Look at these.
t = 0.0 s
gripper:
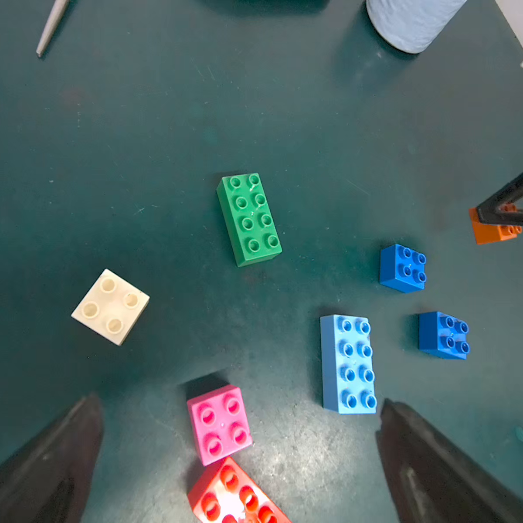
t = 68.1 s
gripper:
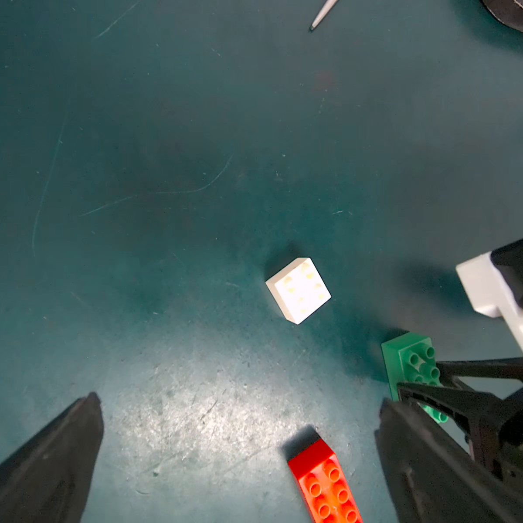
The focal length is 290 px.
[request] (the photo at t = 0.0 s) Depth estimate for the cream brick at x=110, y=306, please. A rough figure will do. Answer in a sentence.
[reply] Looking through the camera, the cream brick at x=110, y=306 is about 172 mm away.
